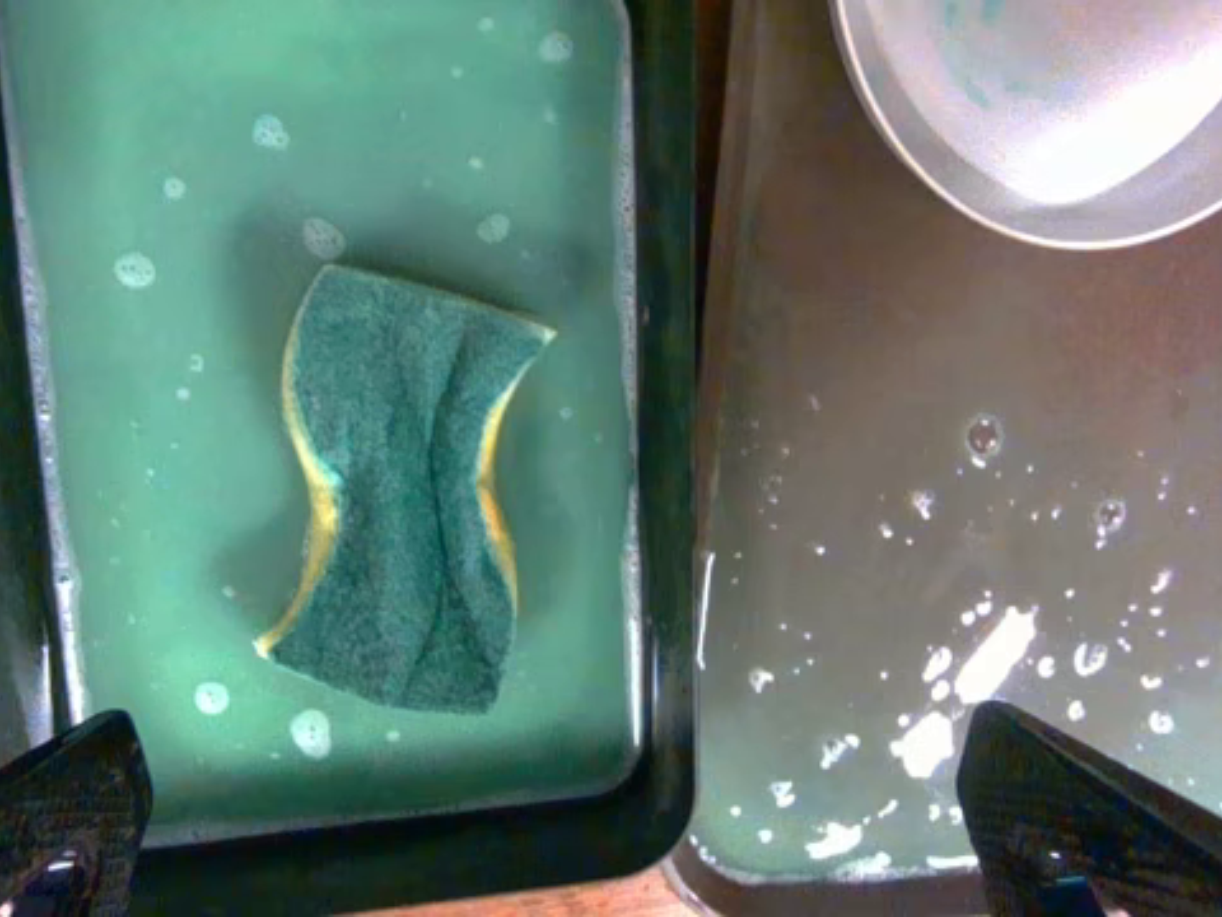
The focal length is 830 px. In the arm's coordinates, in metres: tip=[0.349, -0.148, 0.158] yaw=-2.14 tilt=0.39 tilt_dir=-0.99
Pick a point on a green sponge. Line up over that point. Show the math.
Green sponge: at (408, 357)
Where the gripper would land: (474, 524)
Gap right in the picture ≈ -0.019 m
Gap up in the picture ≈ 0.048 m
Picture right, in the arm's axes = (cos(yaw), sin(yaw)) = (cos(-2.14), sin(-2.14)) = (-0.539, -0.842)
Picture up, in the arm's axes = (-sin(yaw), cos(yaw)) = (0.842, -0.539)
Move = gap right × picture right + gap up × picture up = -0.019 × (-0.539, -0.842) + 0.048 × (0.842, -0.539) = (0.051, -0.010) m
Target = tip + move = (0.349, -0.148) + (0.051, -0.010) = (0.400, -0.158) m
Length of the move = √(0.051² + (-0.010)²) = 0.052 m
Lined up to begin with (within 0.02 m)? 0.052 ≥ 0.02, so no
